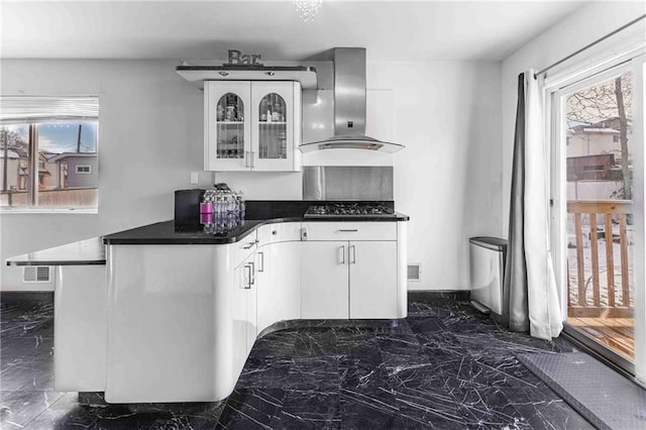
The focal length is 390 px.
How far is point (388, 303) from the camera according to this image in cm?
315

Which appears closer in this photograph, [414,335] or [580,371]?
[580,371]

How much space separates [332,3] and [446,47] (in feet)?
4.29

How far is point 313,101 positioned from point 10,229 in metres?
3.19

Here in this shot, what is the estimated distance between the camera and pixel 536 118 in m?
2.97

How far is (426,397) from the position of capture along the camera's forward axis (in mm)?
2059

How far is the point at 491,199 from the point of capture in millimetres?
3857

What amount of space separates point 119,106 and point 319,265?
252 cm

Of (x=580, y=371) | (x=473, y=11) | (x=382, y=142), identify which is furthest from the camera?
(x=382, y=142)

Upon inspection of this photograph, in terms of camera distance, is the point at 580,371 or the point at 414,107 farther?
the point at 414,107

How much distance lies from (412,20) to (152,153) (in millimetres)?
2633

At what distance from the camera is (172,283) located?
6.03 ft

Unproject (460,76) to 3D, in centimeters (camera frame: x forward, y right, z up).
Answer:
(383, 135, 136)

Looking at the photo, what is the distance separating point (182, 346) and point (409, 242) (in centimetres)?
254

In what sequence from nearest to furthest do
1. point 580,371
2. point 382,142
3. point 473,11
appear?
point 580,371 < point 473,11 < point 382,142

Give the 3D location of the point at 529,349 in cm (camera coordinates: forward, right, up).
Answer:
(269, 142, -93)

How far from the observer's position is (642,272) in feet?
7.18

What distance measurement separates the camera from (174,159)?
3801 millimetres

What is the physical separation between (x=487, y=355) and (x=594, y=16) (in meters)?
2.31

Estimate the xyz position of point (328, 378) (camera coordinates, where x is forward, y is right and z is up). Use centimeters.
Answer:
(228, 3, -95)

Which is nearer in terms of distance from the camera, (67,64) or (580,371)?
(580,371)

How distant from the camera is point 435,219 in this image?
3.86 metres

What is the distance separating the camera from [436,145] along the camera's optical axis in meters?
3.84
